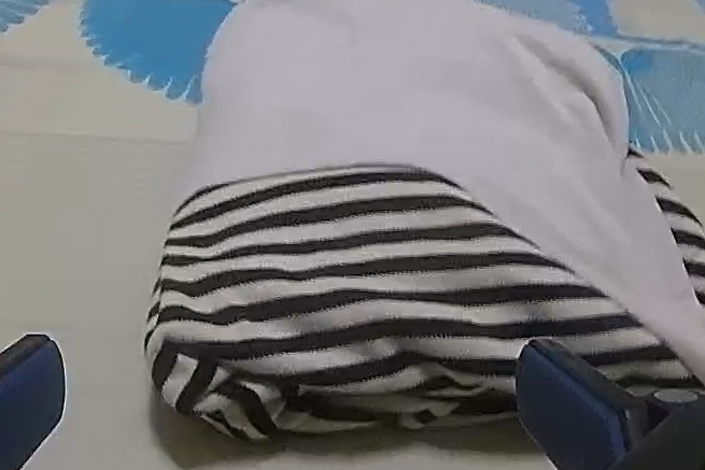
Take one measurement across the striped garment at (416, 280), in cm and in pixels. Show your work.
Real size ≈ 11.0 cm
Opposite edges: (408, 168), (428, 424)
Size in pixels = √((428 − 408)² + (424 − 168)²) = 257 px
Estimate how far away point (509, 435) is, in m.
0.33
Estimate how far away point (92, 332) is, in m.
0.35
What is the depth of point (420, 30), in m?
0.42
